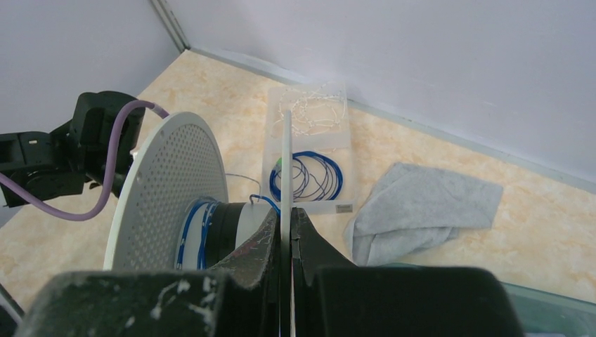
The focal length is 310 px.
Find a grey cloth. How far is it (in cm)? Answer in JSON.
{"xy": [427, 201], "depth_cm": 51.4}
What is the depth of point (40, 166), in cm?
33.3
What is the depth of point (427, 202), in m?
0.514
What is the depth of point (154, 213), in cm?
14.0
